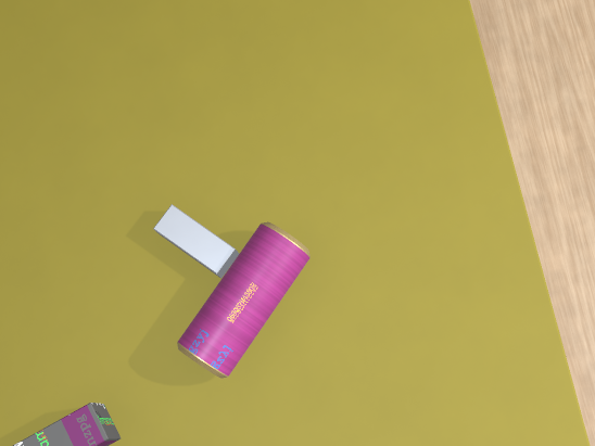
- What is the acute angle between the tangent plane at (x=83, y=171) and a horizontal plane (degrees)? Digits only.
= 0
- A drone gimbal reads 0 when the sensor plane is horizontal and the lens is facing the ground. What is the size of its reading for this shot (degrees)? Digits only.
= 14
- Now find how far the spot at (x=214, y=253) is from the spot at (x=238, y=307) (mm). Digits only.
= 64
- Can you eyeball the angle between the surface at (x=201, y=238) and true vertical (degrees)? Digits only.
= 90
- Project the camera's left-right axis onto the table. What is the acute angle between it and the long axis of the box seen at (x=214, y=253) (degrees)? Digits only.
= 36
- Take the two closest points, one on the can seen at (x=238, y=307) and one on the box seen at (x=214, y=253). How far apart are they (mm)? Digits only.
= 6
